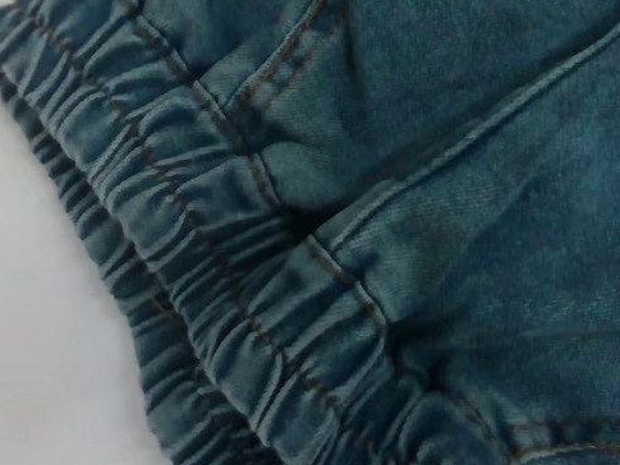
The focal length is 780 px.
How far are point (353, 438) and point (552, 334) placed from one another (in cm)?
6.2

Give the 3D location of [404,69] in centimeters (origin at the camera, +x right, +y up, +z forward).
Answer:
(2.7, 4.7, 22.8)

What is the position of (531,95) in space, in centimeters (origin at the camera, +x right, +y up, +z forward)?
(6.2, 3.9, 22.4)

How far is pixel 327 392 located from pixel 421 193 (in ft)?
0.199

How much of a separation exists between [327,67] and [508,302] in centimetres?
8.5

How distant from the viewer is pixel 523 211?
8.66 inches

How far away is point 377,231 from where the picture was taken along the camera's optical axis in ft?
0.703

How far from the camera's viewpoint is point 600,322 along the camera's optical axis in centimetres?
21.7

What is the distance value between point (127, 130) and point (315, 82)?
0.057 metres

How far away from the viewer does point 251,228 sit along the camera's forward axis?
0.221 metres

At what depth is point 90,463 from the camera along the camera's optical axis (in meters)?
0.225

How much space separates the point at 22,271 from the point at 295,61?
0.104 meters

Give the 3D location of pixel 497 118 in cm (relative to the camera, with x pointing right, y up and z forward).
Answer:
(5.3, 3.2, 22.3)

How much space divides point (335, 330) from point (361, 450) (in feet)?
0.105

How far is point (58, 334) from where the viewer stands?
9.09 inches

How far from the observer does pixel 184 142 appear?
22.6cm

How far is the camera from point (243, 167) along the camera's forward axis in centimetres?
22.2

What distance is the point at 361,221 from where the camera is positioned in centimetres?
21.5
